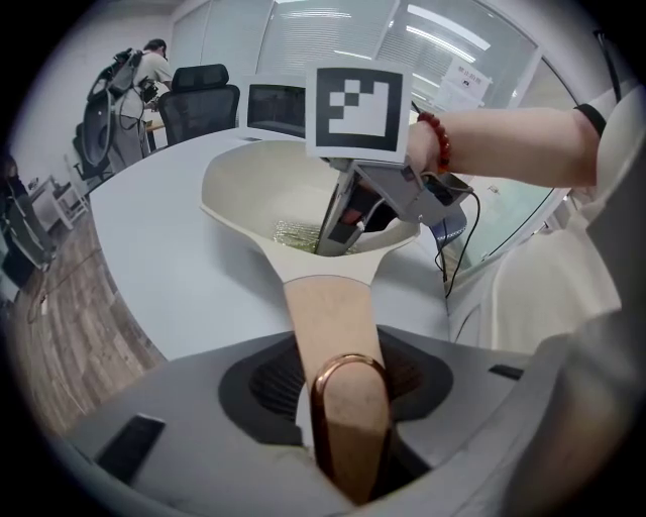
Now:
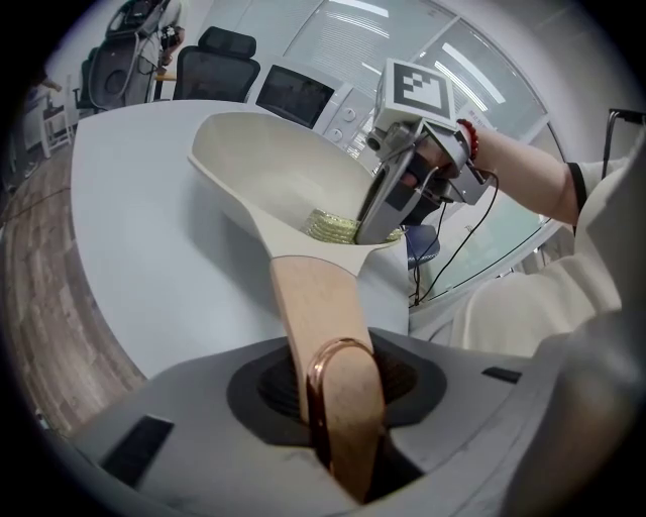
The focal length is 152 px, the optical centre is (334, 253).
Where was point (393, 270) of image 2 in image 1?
[419, 255]
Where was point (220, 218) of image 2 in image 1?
[250, 248]
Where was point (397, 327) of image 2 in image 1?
[432, 311]
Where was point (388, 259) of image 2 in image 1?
[412, 244]
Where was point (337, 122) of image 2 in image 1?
hidden
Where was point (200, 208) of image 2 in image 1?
[229, 244]
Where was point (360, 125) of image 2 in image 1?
hidden
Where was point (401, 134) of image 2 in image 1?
moved
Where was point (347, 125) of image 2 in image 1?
hidden
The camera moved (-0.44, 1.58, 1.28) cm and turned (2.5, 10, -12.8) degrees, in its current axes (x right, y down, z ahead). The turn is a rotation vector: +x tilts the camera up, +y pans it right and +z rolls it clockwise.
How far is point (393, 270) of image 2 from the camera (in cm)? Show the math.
In image 1: (419, 255)
Lens distortion: too large to triangulate
Depth ≈ 30.4 cm
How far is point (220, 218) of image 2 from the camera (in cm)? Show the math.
In image 1: (250, 248)
Lens distortion: too large to triangulate
Depth ≈ 16.1 cm
